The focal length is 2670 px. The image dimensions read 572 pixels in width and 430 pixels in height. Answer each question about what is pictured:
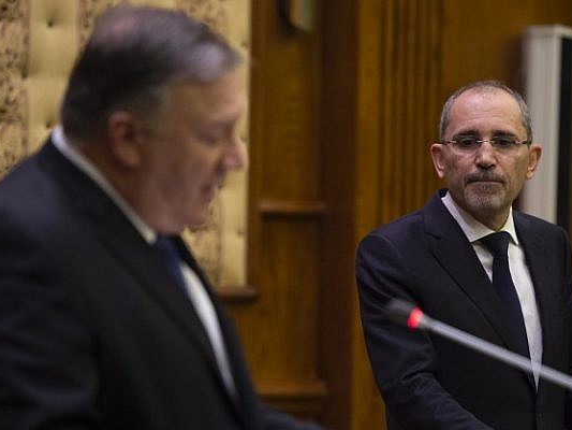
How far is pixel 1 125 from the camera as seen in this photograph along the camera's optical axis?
878cm

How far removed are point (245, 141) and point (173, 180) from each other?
19.2ft

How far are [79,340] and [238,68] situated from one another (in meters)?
0.62

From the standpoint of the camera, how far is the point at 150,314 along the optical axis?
359cm

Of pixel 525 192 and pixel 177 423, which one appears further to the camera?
pixel 525 192

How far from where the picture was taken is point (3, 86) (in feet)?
28.9

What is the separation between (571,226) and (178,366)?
7501 mm

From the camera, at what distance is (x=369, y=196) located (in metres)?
9.92

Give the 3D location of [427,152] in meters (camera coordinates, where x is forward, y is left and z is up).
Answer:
(10.16, -0.54, 0.24)

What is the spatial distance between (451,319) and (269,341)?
4.05 m

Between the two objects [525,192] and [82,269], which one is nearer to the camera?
[82,269]

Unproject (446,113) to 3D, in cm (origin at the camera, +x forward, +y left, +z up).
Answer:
(640, -39, 24)

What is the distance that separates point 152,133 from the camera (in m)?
3.70

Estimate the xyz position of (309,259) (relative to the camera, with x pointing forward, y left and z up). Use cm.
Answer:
(1005, -9, -17)

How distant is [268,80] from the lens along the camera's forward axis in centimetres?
979

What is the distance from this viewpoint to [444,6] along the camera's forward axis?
10.3 m

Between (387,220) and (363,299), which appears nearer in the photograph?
(363,299)

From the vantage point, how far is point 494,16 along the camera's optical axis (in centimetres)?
1061

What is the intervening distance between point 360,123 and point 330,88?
227 mm

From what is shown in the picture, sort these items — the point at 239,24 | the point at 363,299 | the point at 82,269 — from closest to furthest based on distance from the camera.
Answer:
1. the point at 82,269
2. the point at 363,299
3. the point at 239,24

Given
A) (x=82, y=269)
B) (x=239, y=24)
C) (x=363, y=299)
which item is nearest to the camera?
(x=82, y=269)

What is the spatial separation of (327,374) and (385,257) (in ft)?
13.3

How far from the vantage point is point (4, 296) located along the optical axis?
3344 mm
